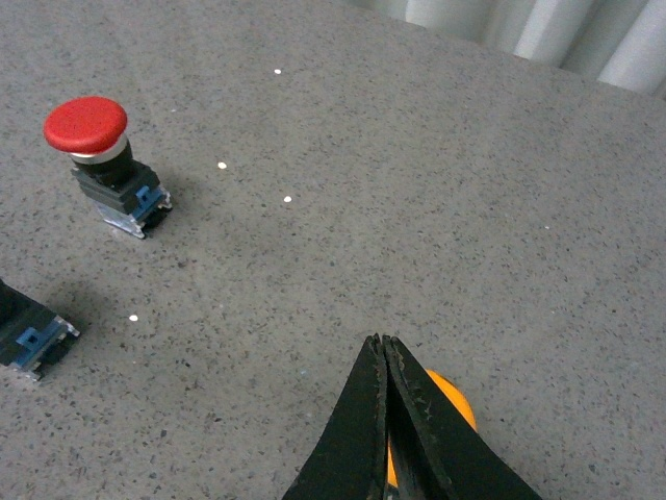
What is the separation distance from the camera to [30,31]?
1.239ft

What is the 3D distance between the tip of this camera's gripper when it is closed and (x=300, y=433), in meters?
0.121

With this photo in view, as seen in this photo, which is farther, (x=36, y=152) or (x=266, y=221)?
(x=36, y=152)

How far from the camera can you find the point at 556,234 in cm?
27.5

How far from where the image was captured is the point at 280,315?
234 mm

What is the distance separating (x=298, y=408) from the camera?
0.677 feet

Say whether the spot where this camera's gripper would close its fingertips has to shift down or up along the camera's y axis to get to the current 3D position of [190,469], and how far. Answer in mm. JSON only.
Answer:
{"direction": "down", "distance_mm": 76}

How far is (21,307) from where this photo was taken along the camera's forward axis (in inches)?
7.33

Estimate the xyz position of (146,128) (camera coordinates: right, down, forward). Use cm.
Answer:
(-14.3, -9.6, 31.3)

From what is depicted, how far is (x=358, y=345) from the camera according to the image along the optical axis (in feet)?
0.742

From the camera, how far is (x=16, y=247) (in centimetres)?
25.0

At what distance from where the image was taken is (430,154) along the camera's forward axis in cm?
31.2

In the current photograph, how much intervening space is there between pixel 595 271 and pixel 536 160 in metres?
0.098

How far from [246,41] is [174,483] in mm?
363

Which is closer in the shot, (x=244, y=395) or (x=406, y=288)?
(x=244, y=395)

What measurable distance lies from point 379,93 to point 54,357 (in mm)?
298

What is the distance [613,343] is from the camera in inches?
9.21

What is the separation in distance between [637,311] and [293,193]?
0.742ft

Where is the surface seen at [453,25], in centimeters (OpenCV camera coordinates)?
(12.4, -23.8, 42.7)

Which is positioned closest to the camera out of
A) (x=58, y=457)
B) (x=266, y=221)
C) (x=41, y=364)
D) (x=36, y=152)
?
(x=58, y=457)

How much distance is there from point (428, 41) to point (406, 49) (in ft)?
0.093

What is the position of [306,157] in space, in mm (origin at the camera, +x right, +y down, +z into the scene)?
(-20, -71, 303)

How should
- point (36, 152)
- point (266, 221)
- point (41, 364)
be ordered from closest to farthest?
point (41, 364) → point (266, 221) → point (36, 152)

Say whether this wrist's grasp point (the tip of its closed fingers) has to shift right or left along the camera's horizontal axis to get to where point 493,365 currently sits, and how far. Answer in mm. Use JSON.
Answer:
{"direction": "right", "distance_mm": 79}

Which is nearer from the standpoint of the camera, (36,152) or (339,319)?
(339,319)

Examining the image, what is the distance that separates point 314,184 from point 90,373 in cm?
17.5

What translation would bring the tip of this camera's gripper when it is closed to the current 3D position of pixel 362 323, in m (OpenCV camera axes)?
(0.009, 0.016, 0.133)
